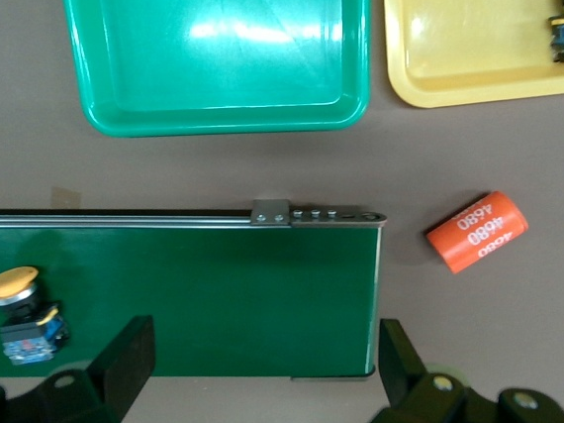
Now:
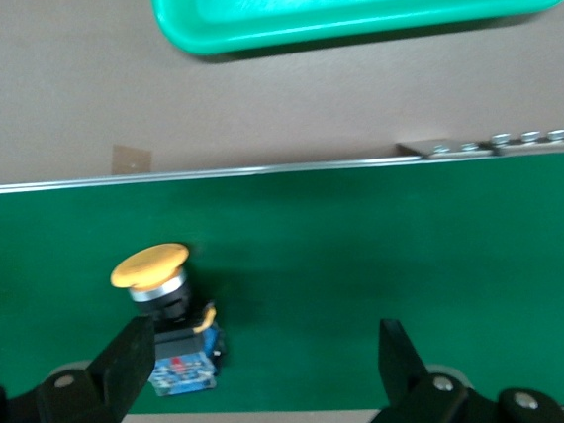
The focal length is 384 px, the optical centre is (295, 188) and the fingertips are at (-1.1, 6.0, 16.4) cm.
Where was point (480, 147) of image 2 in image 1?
[287, 217]
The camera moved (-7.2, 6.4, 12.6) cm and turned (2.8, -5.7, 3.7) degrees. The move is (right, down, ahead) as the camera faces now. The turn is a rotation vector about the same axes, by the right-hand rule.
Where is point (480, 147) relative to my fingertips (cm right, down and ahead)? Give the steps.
Same point in image 1: (287, 217)
Lens distortion: small
Without the rotation = (287, 217) rotated by (-2.8, 5.7, -3.7) degrees = (328, 235)
Disparity in x = 328 - 480 = -152 px
Pixels from centre = 328 - 295 = 33 px
Depth = (focal length · move right - pixels from centre · move ahead) / disparity = (384 · (-7.2) - 33 · 12.6) / (-152) = (-2764.8 - 415.8) / (-152) = -3180.6 / (-152) = 20.9 cm
Right of the camera = (x - centre x) · depth / focal length = (480 - 295) · 20.9 / 384 = 10.1 cm
Down from the camera = (y - centre y) · depth / focal length = (147 - 188) · 20.9 / 384 = -2.2 cm
Offset = (right, down, depth) - fingertips = (10.1, -2.2, 20.9) - (-1.1, 6.0, 16.4) = (11.2, -8.2, 4.5) cm
If I closed now, would that point be between the fingertips? no
